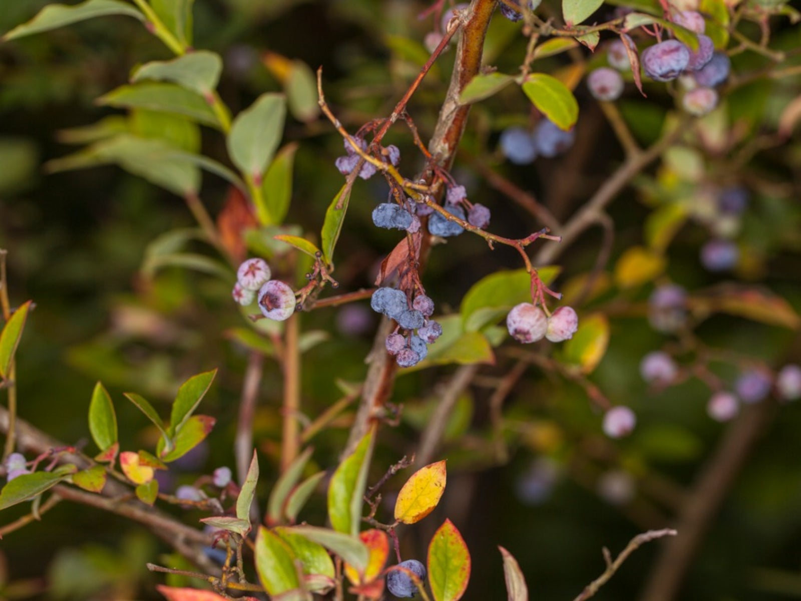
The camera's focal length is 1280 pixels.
Q1. How wide is the blueberry @ (665,60) from the gripper's point of view? (Unit: m) Digits only.
A1. 0.010

Q2. Looking at this picture, how long is the yellowing leaf @ (420,494)? (Unit: m) Digits only.
A2. 0.019

Q3. How much does the cluster of blueberries @ (408,323) measure along its longest side? (Unit: m) Digits only.
A3. 0.020

Q4. how wide the yellowing leaf @ (420,494) is? (Unit: m) Digits only.
A4. 0.010

Q5. How far is it from the yellowing leaf @ (420,494) over to the green leaf @ (162,101)? (Unit: m) Digits only.
A5. 0.171

Q6. So how far away from us is the yellowing leaf @ (420,494) in this picture? (Unit: m) Digits only.
A6. 0.332

